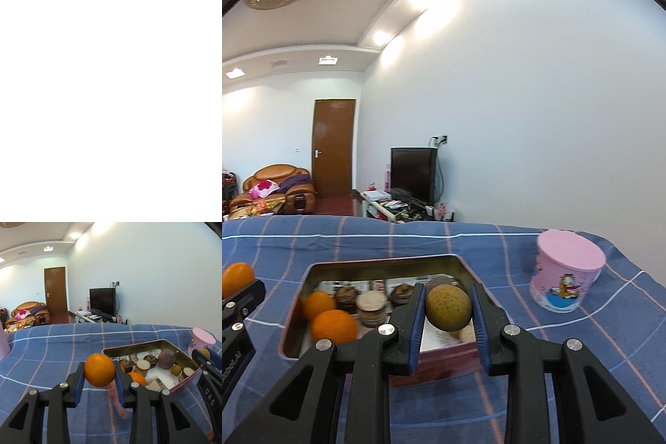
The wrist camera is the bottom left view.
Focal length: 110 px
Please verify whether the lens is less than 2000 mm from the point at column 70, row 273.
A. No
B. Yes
A
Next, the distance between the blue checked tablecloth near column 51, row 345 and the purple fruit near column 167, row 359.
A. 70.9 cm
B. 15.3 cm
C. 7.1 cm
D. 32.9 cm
D
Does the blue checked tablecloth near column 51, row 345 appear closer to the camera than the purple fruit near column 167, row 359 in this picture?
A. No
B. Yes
A
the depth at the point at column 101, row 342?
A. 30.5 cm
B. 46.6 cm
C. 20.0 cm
A
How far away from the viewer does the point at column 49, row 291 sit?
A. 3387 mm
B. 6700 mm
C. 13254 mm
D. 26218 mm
A
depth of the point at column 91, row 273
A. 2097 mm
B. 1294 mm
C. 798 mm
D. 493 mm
A
